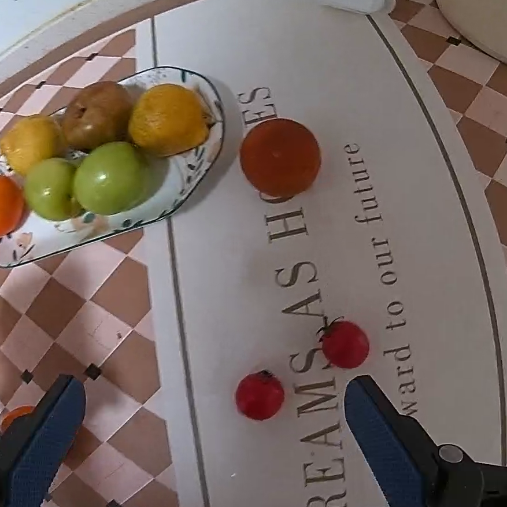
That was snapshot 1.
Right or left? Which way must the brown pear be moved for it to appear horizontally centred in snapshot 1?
right
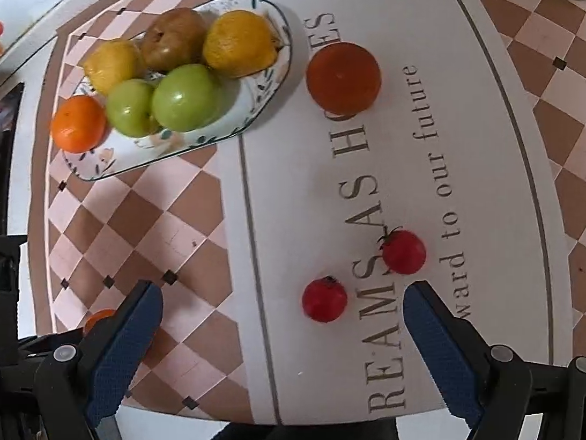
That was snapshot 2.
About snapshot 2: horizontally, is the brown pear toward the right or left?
left
